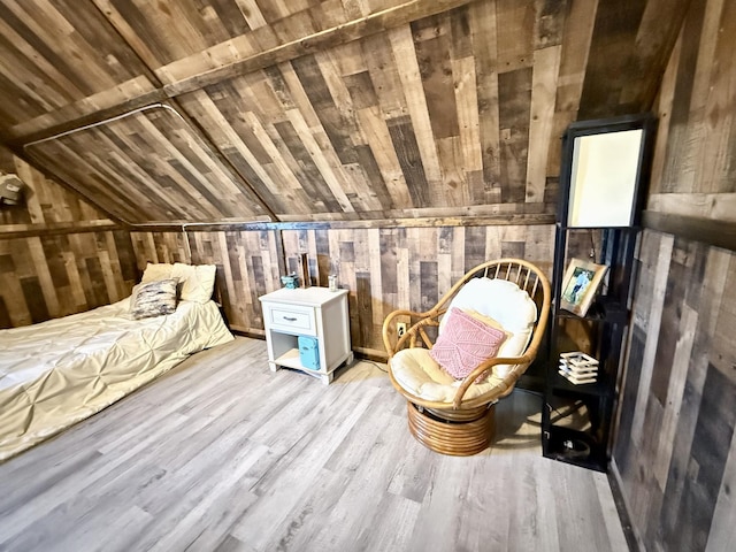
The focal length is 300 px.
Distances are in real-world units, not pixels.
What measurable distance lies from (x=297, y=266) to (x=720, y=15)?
2.73 metres

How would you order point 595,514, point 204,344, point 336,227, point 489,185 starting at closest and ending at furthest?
point 595,514 < point 489,185 < point 336,227 < point 204,344

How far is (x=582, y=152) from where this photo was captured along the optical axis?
4.24ft

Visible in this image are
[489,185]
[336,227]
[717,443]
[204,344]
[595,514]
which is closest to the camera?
[717,443]

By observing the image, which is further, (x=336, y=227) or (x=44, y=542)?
(x=336, y=227)

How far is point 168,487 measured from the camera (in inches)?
60.8

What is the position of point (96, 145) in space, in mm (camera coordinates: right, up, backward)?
(-2264, 1087, -2510)

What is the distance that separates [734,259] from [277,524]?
1.85 meters

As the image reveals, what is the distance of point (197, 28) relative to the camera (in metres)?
1.45

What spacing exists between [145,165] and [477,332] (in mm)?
2978

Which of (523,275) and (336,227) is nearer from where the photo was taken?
(523,275)

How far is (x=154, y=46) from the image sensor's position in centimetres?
158

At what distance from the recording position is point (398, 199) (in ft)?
7.10

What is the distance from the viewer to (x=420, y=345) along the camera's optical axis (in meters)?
2.46

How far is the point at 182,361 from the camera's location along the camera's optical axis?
2812 millimetres

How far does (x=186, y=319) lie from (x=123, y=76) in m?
2.02

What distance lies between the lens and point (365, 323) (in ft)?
8.75

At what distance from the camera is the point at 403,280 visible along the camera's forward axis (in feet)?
7.93

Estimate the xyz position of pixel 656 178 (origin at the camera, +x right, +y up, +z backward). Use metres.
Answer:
(1.16, 0.39, -1.21)

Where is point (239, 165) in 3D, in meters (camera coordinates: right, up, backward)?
(-0.97, 0.84, -2.28)

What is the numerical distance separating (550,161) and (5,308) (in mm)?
4627

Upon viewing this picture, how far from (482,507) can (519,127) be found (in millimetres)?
1826
